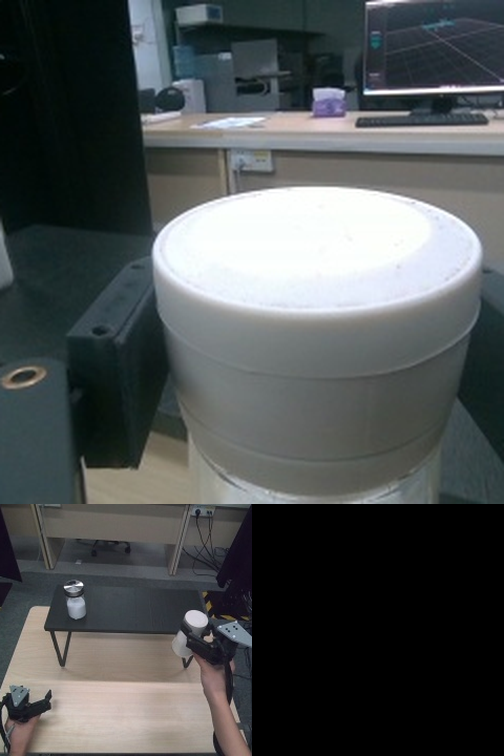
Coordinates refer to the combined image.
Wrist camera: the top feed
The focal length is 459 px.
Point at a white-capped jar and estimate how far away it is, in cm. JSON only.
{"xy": [316, 316], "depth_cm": 6.0}
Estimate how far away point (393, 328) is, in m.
0.061
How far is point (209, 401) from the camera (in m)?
0.072
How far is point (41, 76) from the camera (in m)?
1.352
